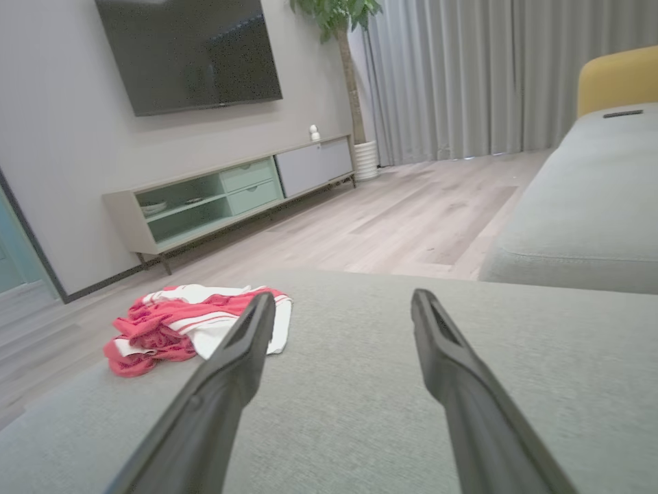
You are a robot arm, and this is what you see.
Input: How far does the point at (436, 350) lie from the point of view of this shot? No need to be exact.
Output: 81 mm or so.
Input: Is the point at (493, 293) located more distant from the camera compared to the point at (159, 38)? Yes or no?
Output: No.
Input: Which is the closer of the two, the point at (477, 60) or the point at (258, 230)?
Output: The point at (258, 230) is the nearer one.
Input: Tell me how far into the scene the point at (621, 312) sits, measured from the camera. No need to be exact.
Output: Around 289 mm.
